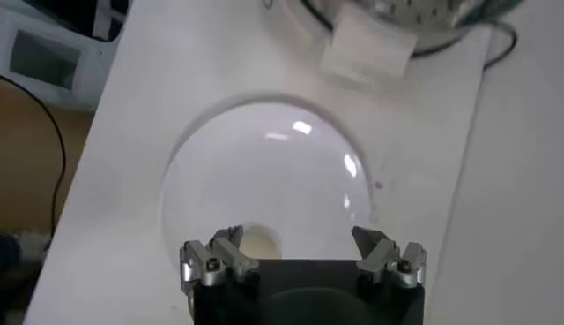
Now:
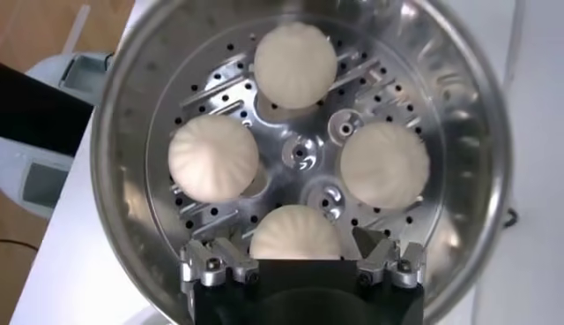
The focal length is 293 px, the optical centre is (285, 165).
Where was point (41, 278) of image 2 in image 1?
[124, 69]
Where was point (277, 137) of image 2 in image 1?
out of view
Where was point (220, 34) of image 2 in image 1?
out of view
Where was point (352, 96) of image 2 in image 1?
out of view
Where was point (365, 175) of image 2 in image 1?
out of view
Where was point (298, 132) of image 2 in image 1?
out of view
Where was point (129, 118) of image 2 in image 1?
out of view
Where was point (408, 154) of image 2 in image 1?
out of view
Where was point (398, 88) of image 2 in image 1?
out of view
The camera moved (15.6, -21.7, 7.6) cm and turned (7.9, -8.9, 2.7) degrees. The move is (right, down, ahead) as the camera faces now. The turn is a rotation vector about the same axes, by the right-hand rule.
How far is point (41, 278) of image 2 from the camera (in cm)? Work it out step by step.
Match in image 1: (124, 69)
Lens distortion: small
Corrected for the turn = (124, 69) rotated by (-7.9, 8.9, -2.7) degrees = (180, 123)
Disparity in y = 123 - 278 = -155 px
Pixels from centre = 123 - 165 = -42 px
Depth = (focal length * move down - pixels from centre * move ahead) / disparity = (293 * (-21.7) - (-42) * 7.6) / (-155) = (-6358.1 - (-319.2)) / (-155) = -6038.9 / (-155) = 39.0 cm
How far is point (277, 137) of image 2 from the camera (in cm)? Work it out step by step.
Match in image 1: out of view, so can't triangulate
Estimated depth: about 27.6 cm
